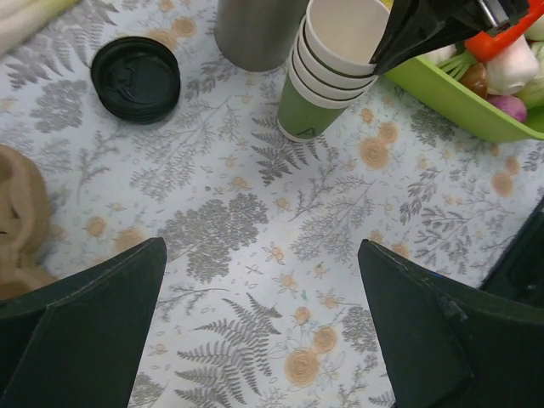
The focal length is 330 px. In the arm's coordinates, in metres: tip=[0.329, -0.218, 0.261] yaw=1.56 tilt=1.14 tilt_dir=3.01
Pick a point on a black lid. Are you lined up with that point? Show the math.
Black lid: at (134, 71)
Going straight down, the gripper lands at: (207, 274)
Gap right in the picture: about -0.096 m
Gap up in the picture: about 0.218 m
Picture right, in the arm's axes = (cos(yaw), sin(yaw)) = (cos(1.56), sin(1.56)) = (0.011, 1.000)
Picture up, in the arm's axes = (-sin(yaw), cos(yaw)) = (-1.000, 0.011)
Move = gap right * picture right + gap up * picture up = -0.096 * (0.011, 1.000) + 0.218 * (-1.000, 0.011) = (-0.219, -0.094) m
Target = tip + move = (0.329, -0.218) + (-0.219, -0.094) = (0.110, -0.312) m
Distance to move = sqrt((-0.219)^2 + (-0.094)^2) = 0.238 m
Lined up (within 0.02 m)? 0.238 >= 0.02, so no
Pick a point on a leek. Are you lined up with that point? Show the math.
Leek: at (27, 19)
Going straight down, the gripper lands at: (207, 274)
Gap right in the picture: about -0.212 m
Gap up in the picture: about 0.267 m
Picture right, in the arm's axes = (cos(yaw), sin(yaw)) = (cos(1.56), sin(1.56)) = (0.011, 1.000)
Picture up, in the arm's axes = (-sin(yaw), cos(yaw)) = (-1.000, 0.011)
Move = gap right * picture right + gap up * picture up = -0.212 * (0.011, 1.000) + 0.267 * (-1.000, 0.011) = (-0.269, -0.209) m
Target = tip + move = (0.329, -0.218) + (-0.269, -0.209) = (0.060, -0.427) m
Distance to move = sqrt((-0.269)^2 + (-0.209)^2) = 0.341 m
Lined up (within 0.02 m)? 0.341 >= 0.02, so no
